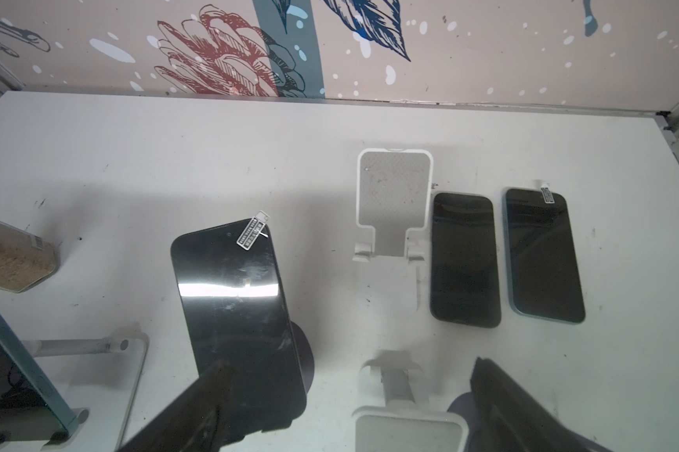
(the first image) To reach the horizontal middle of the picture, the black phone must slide right.
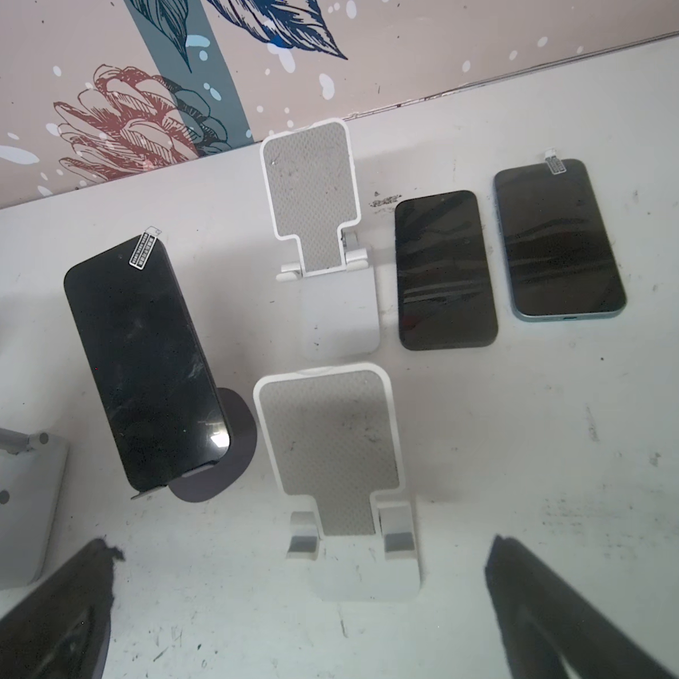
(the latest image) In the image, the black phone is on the right.
